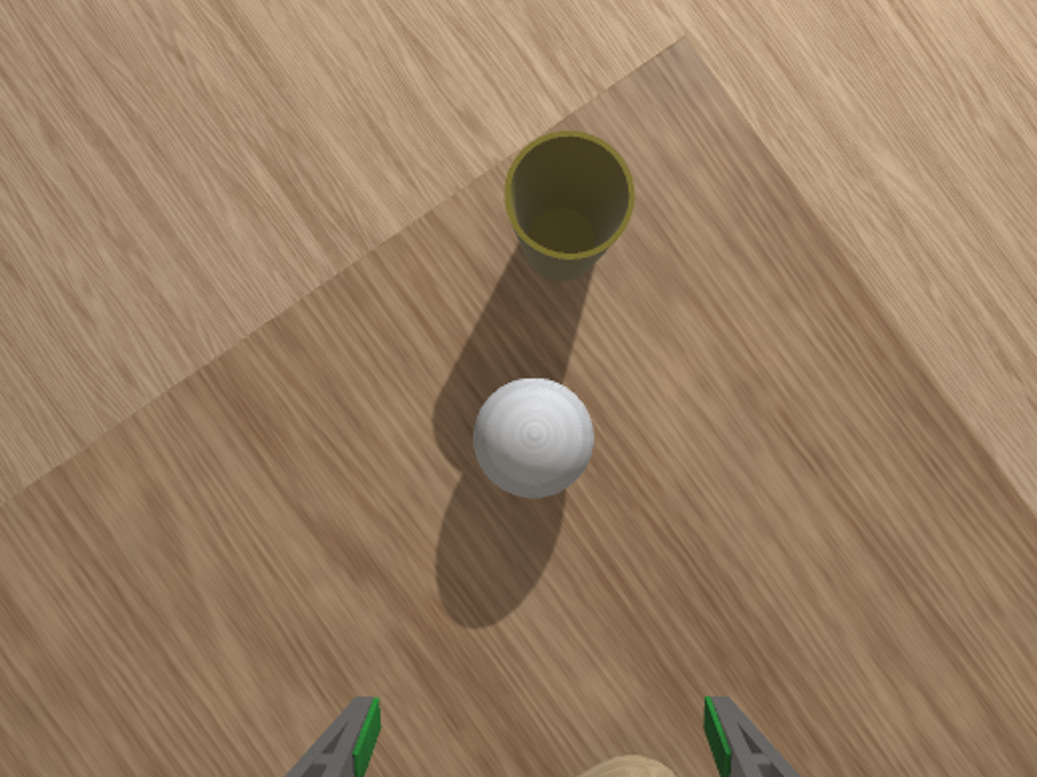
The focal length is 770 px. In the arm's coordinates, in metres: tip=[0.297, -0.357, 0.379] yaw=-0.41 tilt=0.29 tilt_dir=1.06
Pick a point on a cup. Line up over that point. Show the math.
Cup: at (568, 202)
Going straight down, the gripper lands at: (525, 556)
Gap right in the picture ~ 0.026 m
Gap up in the picture ~ 0.210 m
Picture right, in the arm's axes = (cos(yaw), sin(yaw)) = (cos(-0.41), sin(-0.41)) = (0.917, -0.399)
Picture up, in the arm's axes = (-sin(yaw), cos(yaw)) = (0.399, 0.917)
Move = gap right * picture right + gap up * picture up = 0.026 * (0.917, -0.399) + 0.210 * (0.399, 0.917) = (0.108, 0.182) m
Target = tip + move = (0.297, -0.357) + (0.108, 0.182) = (0.405, -0.175) m
Length of the move = sqrt(0.108**2 + 0.182**2) = 0.212 m
Lined up before the move (within 0.02 m)? 0.212 >= 0.02, so no
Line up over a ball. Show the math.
Ball: at (532, 437)
Going straight down, the gripper lands at: (525, 556)
Gap right in the picture ~ 0.003 m
Gap up in the picture ~ 0.066 m
Picture right, in the arm's axes = (cos(yaw), sin(yaw)) = (cos(-0.41), sin(-0.41)) = (0.917, -0.399)
Picture up, in the arm's axes = (-sin(yaw), cos(yaw)) = (0.399, 0.917)
Move = gap right * picture right + gap up * picture up = 0.003 * (0.917, -0.399) + 0.066 * (0.399, 0.917) = (0.029, 0.059) m
Target = tip + move = (0.297, -0.357) + (0.029, 0.059) = (0.326, -0.298) m
Length of the move = sqrt(0.029**2 + 0.059**2) = 0.066 m
Lined up before the move (within 0.02 m)? 0.066 >= 0.02, so no
